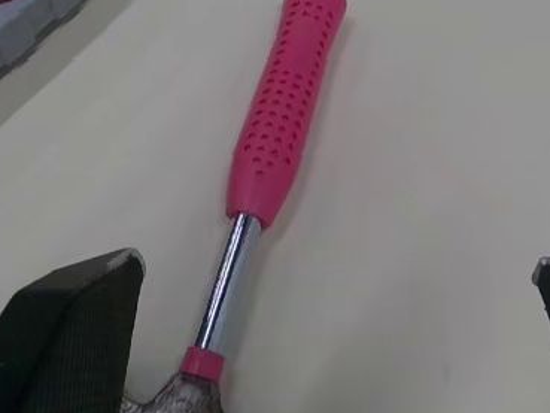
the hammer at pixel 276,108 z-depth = 19.4 cm
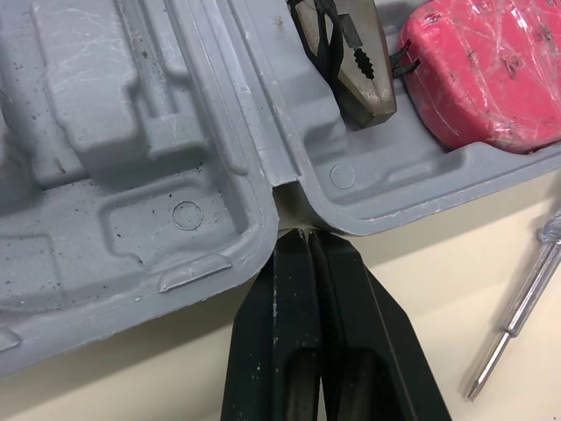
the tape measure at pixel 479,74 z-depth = 9.9 cm
